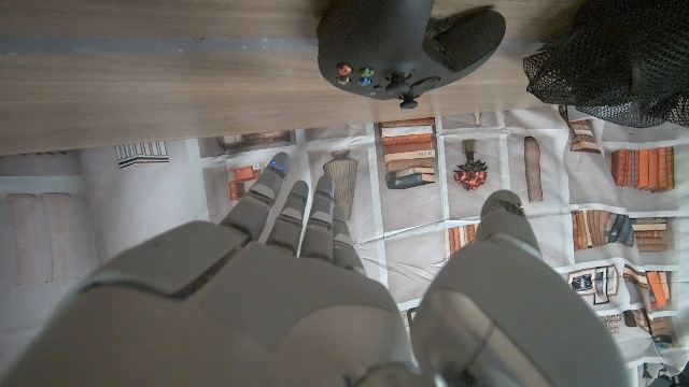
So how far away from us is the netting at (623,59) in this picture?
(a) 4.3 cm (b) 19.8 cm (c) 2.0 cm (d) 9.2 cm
(b)
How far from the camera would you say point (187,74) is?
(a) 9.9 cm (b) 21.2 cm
(b)
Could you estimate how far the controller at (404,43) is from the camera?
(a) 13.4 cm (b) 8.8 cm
(a)
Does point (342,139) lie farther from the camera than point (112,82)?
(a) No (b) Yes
(b)
